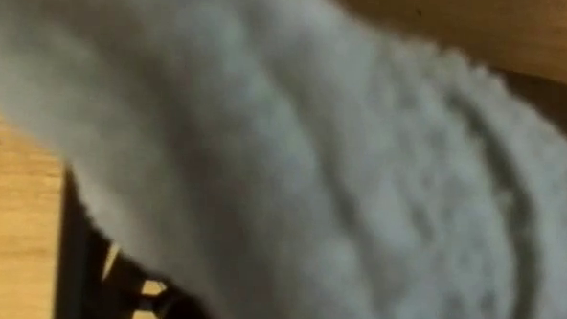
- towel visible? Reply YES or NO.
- YES
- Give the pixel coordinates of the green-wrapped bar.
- can't see any green-wrapped bar
